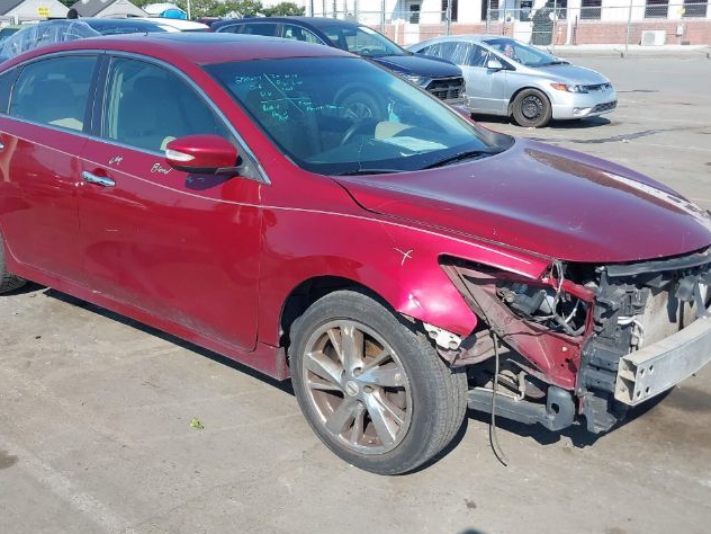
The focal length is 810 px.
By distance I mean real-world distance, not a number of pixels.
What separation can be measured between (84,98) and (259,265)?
1721 mm

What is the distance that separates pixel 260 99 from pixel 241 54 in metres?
0.53

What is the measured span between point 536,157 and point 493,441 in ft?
5.20

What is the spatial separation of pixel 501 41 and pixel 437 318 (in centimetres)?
1288

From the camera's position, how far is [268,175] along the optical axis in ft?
12.2

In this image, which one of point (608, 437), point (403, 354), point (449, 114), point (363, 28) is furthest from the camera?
point (363, 28)

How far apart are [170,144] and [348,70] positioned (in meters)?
1.43

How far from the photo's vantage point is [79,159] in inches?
175

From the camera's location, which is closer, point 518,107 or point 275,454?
point 275,454

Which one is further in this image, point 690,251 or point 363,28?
point 363,28

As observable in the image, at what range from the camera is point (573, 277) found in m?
3.20

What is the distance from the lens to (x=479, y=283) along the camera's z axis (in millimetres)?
3254

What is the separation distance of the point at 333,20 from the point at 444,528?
1170cm

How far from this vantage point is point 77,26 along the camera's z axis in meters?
12.6

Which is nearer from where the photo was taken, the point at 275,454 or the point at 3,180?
the point at 275,454

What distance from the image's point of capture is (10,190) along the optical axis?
4959 millimetres

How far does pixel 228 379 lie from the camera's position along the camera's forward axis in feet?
14.8

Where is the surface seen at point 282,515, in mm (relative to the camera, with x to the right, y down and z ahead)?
(-297, 1011, 3317)

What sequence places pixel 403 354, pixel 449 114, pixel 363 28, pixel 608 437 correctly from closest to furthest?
pixel 403 354 < pixel 608 437 < pixel 449 114 < pixel 363 28

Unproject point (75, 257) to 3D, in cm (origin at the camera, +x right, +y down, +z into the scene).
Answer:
(-163, -6, 465)

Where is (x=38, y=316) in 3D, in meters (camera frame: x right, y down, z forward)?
(-2.13, 0.33, 5.38)

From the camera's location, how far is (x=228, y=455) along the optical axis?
3.75m

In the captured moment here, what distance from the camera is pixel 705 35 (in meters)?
41.0
